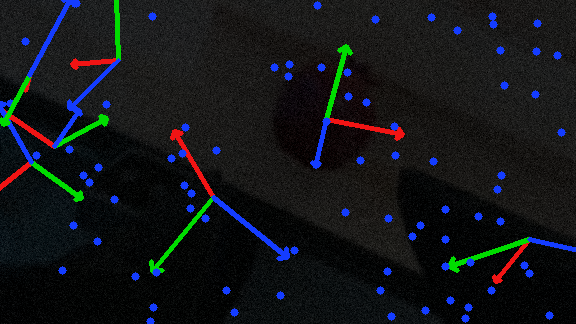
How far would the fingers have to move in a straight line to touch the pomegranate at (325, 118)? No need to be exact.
0.05 metres.
